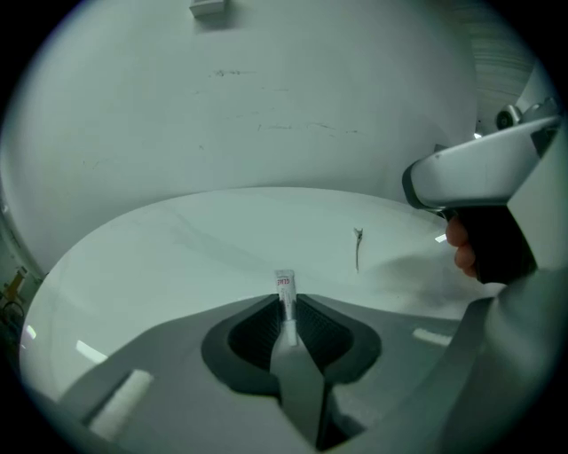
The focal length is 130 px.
I want to know how far the spot at (358, 239) is from the camera.
About 19.2 centimetres from the camera.
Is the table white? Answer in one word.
Yes
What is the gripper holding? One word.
Tube
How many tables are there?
There is one table.
